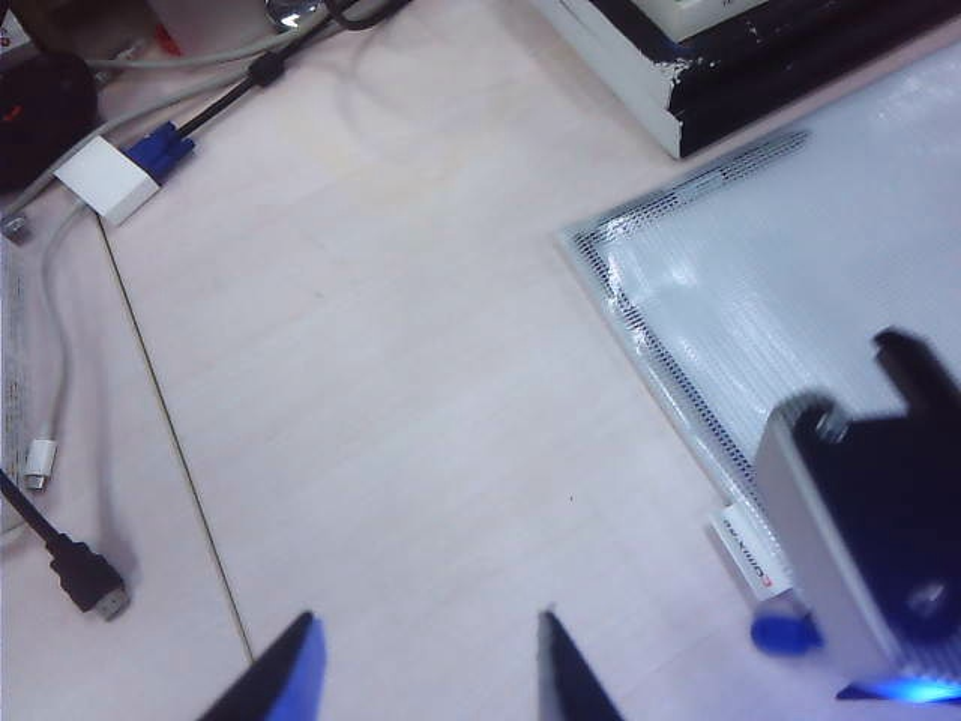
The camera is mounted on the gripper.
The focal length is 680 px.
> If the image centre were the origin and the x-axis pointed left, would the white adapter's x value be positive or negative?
positive
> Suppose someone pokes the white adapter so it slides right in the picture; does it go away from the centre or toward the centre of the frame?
toward the centre
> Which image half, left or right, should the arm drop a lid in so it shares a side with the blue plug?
left
